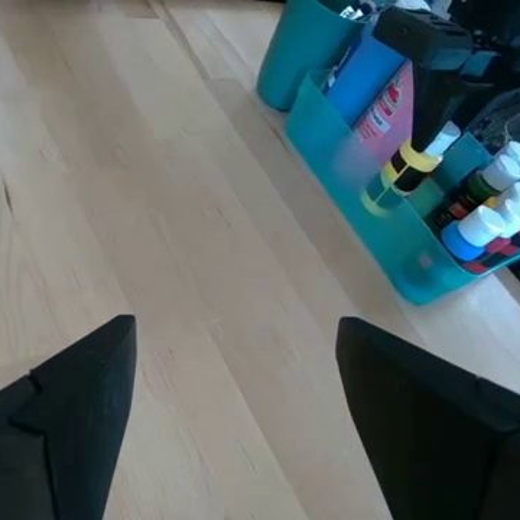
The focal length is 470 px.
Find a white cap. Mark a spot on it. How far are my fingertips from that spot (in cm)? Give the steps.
Where the fingertips would meet: pixel (243, 337), depth ≈ 10.9 cm
White cap: pixel (481, 226), depth ≈ 36.5 cm
Ahead = object depth − fingertip depth = 36.5 − 10.9 = 25.6 cm
Right of the fingertips ≈ 21.1 cm
Down from the fingertips ≈ -4.3 cm
Total distance = √(ahead² + right² + down²) = √(25.6² + 21.1² + (-4.3)²) = 33.5 cm
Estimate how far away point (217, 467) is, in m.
0.286
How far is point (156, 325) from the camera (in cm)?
32.6
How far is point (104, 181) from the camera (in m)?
0.381
